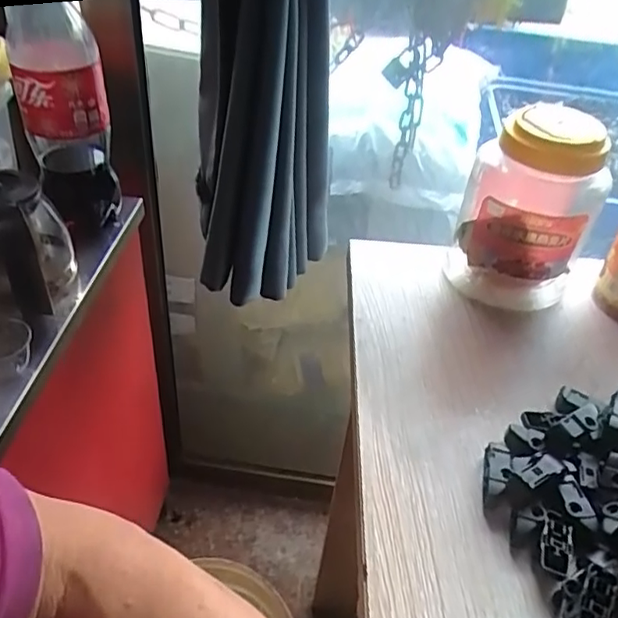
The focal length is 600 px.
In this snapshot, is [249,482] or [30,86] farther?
[249,482]

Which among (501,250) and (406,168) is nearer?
(501,250)

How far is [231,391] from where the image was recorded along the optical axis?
54.66 inches

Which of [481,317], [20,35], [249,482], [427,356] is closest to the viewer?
[427,356]

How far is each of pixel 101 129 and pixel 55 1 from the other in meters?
0.12

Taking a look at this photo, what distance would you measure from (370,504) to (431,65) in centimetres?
75.7

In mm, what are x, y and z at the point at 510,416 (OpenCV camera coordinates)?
(158, 84, 472)

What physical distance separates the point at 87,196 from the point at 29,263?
0.496ft

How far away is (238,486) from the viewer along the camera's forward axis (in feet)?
3.98

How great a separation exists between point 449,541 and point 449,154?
35.29 inches

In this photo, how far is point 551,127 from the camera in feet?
1.60

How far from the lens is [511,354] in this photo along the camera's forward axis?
1.757 ft

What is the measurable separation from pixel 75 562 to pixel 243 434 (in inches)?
46.31

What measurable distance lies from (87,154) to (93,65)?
0.410 ft

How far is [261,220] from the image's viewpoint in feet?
2.53

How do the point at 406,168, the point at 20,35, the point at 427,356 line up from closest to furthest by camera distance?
the point at 427,356 → the point at 20,35 → the point at 406,168

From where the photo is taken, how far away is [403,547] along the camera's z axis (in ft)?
1.26

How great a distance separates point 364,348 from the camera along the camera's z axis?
0.52 meters

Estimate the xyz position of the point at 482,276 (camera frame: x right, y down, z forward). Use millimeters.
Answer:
(165, -31, 574)

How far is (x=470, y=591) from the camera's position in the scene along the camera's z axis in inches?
14.27

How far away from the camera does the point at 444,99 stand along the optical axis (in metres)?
1.04

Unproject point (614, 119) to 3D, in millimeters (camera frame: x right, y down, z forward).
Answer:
(765, -474, 1511)

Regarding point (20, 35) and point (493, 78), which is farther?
point (493, 78)
